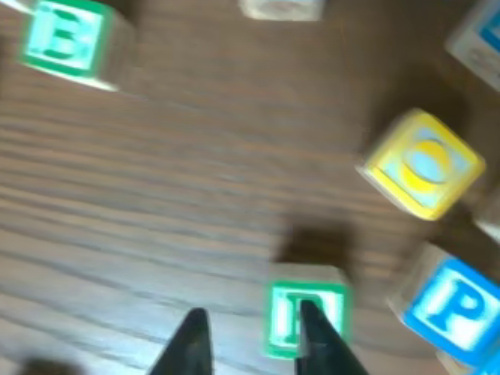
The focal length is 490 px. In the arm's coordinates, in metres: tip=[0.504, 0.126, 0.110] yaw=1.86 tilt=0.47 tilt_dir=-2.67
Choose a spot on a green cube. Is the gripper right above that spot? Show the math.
Green cube: at (302, 282)
Going straight down, the gripper lands at: (266, 255)
Gap right in the picture ~ 0.015 m
Gap up in the picture ~ -0.006 m
Picture right, in the arm's axes = (cos(yaw), sin(yaw)) = (cos(1.86), sin(1.86)) = (-0.285, 0.958)
Picture up, in the arm's axes = (-sin(yaw), cos(yaw)) = (-0.958, -0.285)
Move = gap right * picture right + gap up * picture up = 0.015 * (-0.285, 0.958) + (-0.006) * (-0.958, -0.285) = (0.001, 0.016) m
Target = tip + move = (0.504, 0.126) + (0.001, 0.016) = (0.505, 0.142) m
Distance to move = sqrt(0.001**2 + 0.016**2) = 0.016 m
Lined up (within 0.02 m)? 0.016 < 0.02, so yes
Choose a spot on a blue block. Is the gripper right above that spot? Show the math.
Blue block: at (463, 309)
Going straight down, the gripper lands at: (266, 255)
Gap right in the picture ~ 0.072 m
Gap up in the picture ~ -0.014 m
Picture right, in the arm's axes = (cos(yaw), sin(yaw)) = (cos(1.86), sin(1.86)) = (-0.285, 0.958)
Picture up, in the arm's axes = (-sin(yaw), cos(yaw)) = (-0.958, -0.285)
Move = gap right * picture right + gap up * picture up = 0.072 * (-0.285, 0.958) + (-0.014) * (-0.958, -0.285) = (-0.007, 0.073) m
Target = tip + move = (0.504, 0.126) + (-0.007, 0.073) = (0.497, 0.199) m
Distance to move = sqrt((-0.007)**2 + 0.073**2) = 0.073 m
Lined up (within 0.02 m)? 0.073 >= 0.02, so no
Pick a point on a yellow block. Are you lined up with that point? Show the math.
Yellow block: at (422, 167)
Going straight down, the gripper lands at: (266, 255)
Gap right in the picture ~ 0.058 m
Gap up in the picture ~ 0.037 m
Picture right, in the arm's axes = (cos(yaw), sin(yaw)) = (cos(1.86), sin(1.86)) = (-0.285, 0.958)
Picture up, in the arm's axes = (-sin(yaw), cos(yaw)) = (-0.958, -0.285)
Move = gap right * picture right + gap up * picture up = 0.058 * (-0.285, 0.958) + 0.037 * (-0.958, -0.285) = (-0.052, 0.045) m
Target = tip + move = (0.504, 0.126) + (-0.052, 0.045) = (0.452, 0.171) m
Distance to move = sqrt((-0.052)**2 + 0.045**2) = 0.069 m
Lined up (within 0.02 m)? 0.069 >= 0.02, so no
